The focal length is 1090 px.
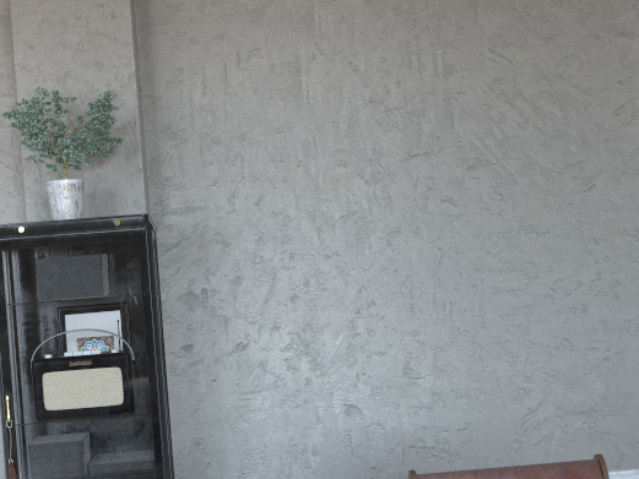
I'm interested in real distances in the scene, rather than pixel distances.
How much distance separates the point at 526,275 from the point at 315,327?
901 millimetres

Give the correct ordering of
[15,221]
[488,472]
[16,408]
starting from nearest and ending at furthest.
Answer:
1. [488,472]
2. [16,408]
3. [15,221]

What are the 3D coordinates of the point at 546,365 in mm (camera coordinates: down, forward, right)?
(523, 4547, 936)

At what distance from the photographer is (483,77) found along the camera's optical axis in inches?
179

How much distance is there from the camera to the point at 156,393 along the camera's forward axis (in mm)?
3771

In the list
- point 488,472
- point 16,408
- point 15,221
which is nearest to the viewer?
point 488,472

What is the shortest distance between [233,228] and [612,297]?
1598 millimetres

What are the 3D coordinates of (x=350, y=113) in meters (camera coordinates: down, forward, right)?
(-0.52, 4.48, 0.12)

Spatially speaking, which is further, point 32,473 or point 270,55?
point 270,55

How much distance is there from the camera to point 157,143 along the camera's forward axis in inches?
173

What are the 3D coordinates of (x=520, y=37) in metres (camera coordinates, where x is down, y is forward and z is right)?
(-0.84, 4.55, 0.83)

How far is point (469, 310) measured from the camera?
451 cm

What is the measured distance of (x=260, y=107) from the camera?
4.44 metres

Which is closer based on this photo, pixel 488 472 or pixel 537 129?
pixel 488 472

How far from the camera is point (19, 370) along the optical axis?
3.72m

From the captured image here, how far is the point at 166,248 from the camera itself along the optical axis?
4.39m

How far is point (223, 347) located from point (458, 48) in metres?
1.56

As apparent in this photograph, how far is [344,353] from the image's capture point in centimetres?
446

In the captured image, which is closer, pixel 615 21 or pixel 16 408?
pixel 16 408

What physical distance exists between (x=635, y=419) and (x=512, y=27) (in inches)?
67.2

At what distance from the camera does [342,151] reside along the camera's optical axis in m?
4.47

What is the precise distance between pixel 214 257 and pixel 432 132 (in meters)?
1.04

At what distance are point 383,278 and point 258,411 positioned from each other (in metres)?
0.75
